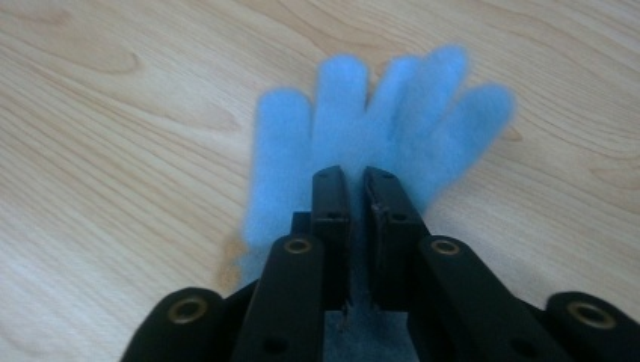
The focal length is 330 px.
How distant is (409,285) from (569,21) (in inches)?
6.09

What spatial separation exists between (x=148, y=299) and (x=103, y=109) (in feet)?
0.246

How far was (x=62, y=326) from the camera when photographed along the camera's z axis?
0.101 meters

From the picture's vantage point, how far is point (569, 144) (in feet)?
0.424

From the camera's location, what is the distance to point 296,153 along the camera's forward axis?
101 millimetres

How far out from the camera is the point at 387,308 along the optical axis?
0.257 ft

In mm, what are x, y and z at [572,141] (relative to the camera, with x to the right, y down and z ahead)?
(101, -16, 130)

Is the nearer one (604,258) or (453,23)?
(604,258)

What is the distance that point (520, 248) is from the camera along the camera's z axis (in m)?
0.115

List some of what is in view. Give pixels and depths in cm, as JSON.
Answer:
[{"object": "fuzzy blue glove", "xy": [378, 113], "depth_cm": 11.1}]

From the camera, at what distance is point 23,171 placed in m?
0.117

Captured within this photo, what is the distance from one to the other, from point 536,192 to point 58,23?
0.675ft

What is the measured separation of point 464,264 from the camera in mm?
66

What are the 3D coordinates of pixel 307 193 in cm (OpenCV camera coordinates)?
(-0.4, 0.4, 9.6)

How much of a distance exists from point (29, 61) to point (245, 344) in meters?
0.153

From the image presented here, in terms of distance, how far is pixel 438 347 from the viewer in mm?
62

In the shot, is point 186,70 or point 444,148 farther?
point 186,70

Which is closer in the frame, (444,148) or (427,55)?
(444,148)
